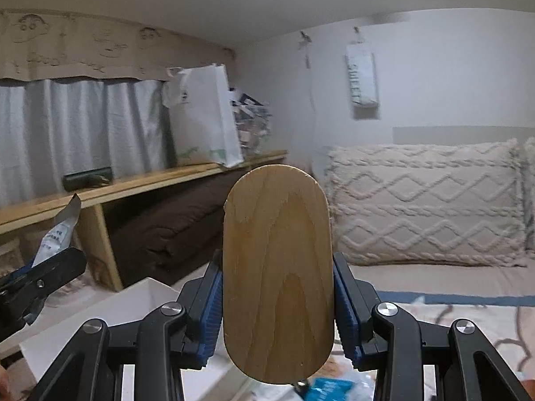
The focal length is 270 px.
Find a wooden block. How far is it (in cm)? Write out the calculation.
Location: (277, 254)
Endpoints: (224, 274), (332, 274)
Apparent span = 332 - 224 = 108 px
Actual span ~ 4.4 cm
Depth = focal length * actual span / apparent span = 270 * 4.4 / 108 = 11.0 cm
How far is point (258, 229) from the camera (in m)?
0.110
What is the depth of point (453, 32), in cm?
92.1
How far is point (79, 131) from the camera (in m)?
0.755
